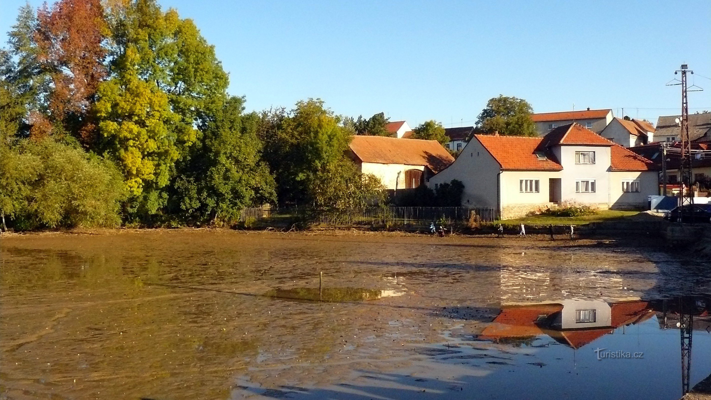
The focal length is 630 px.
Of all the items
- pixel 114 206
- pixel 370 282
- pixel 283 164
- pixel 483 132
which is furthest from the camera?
pixel 483 132

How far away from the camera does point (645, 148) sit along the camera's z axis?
61.0m

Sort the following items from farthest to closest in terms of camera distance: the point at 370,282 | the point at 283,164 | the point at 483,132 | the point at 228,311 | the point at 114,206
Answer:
the point at 483,132, the point at 283,164, the point at 114,206, the point at 370,282, the point at 228,311

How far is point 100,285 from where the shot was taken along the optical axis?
20203 millimetres

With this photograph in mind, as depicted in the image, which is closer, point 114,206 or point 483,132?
point 114,206

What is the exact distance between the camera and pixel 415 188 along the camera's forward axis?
48.9 m

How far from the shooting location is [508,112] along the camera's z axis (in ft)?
236

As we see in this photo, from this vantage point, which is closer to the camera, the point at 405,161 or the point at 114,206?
the point at 114,206

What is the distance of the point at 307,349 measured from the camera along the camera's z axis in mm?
12266

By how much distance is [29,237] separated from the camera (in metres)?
39.2

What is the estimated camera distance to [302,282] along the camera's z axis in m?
20.9

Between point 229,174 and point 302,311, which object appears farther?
point 229,174

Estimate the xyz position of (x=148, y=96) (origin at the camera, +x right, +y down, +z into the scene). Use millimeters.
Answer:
(-14301, -7172, 43469)

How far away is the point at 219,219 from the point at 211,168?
402cm

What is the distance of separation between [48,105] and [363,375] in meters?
40.8

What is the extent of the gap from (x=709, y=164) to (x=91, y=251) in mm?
49845

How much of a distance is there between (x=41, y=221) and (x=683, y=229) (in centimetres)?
3778

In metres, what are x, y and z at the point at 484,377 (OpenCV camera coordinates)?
(2.13, 2.94, 10.39)

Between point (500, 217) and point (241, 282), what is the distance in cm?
2549

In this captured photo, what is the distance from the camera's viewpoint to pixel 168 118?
1786 inches

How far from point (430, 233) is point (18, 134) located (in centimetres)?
2885

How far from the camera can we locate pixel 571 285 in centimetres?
2005

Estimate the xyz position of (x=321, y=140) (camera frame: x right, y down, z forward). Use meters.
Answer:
(-2.83, -4.93, 52.28)
